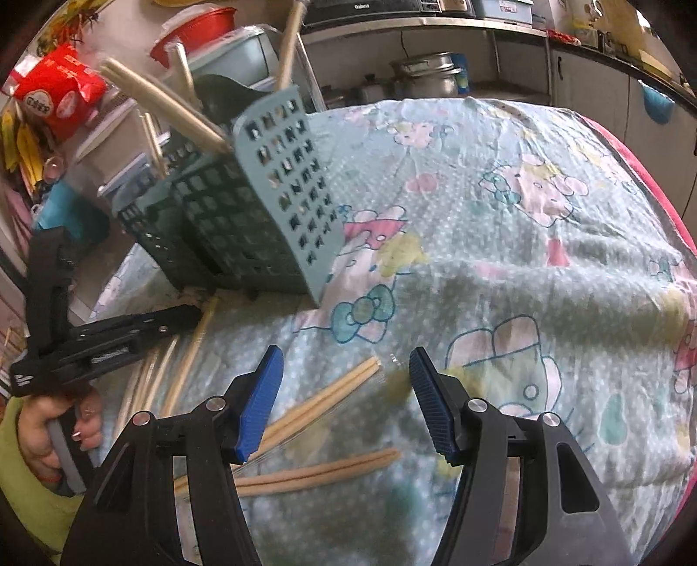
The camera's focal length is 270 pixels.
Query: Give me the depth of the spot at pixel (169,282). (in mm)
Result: about 245 mm
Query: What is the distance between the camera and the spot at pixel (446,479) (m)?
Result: about 0.088 m
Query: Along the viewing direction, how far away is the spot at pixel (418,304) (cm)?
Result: about 14.3 cm
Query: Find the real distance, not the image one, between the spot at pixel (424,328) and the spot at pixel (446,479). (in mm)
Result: about 78 mm
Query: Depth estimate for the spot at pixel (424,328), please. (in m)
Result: about 0.135 m
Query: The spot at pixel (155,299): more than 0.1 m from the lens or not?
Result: yes
